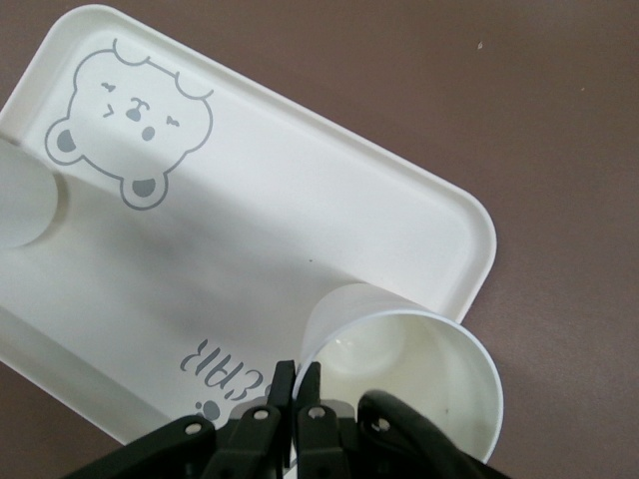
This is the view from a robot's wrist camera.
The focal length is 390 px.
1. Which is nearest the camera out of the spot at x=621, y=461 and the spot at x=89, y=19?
The nearer to the camera, of the spot at x=621, y=461 and the spot at x=89, y=19, is the spot at x=621, y=461.
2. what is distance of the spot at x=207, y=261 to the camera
The camera sees the spot at x=207, y=261 at a depth of 23.6 cm.
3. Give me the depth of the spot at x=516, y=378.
The distance from the camera to the spot at x=516, y=378 comes out to 21.7 cm.
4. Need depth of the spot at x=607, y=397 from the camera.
Along the camera's viewing axis, the spot at x=607, y=397 is 21.2 cm out.
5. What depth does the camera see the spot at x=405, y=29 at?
The estimated depth of the spot at x=405, y=29 from the camera is 24.0 cm.
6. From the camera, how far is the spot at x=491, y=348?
The estimated depth of the spot at x=491, y=348 from the camera is 22.0 cm.
